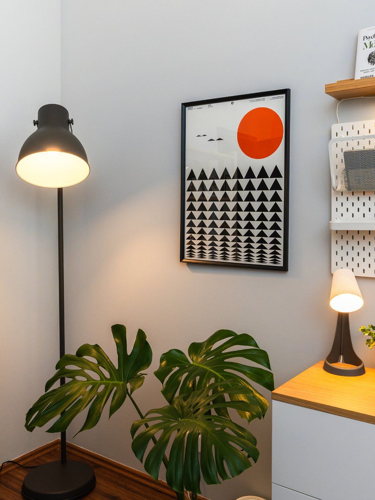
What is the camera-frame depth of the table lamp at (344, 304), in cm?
163.4
